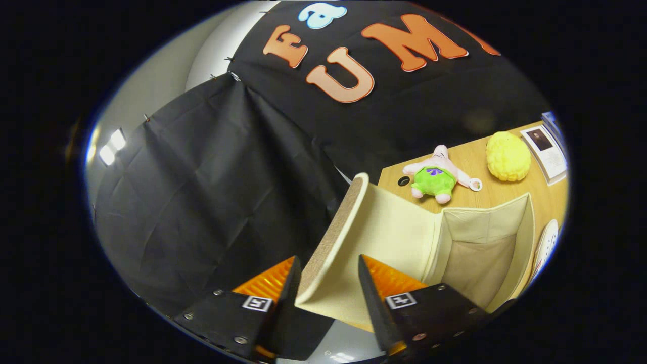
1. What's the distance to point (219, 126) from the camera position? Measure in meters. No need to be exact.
0.70
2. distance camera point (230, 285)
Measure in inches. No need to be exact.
21
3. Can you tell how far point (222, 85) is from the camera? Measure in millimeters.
727
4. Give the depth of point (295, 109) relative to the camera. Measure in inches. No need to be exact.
34
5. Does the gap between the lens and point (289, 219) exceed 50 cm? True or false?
True.
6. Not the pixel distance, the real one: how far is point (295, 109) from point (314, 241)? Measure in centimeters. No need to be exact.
87
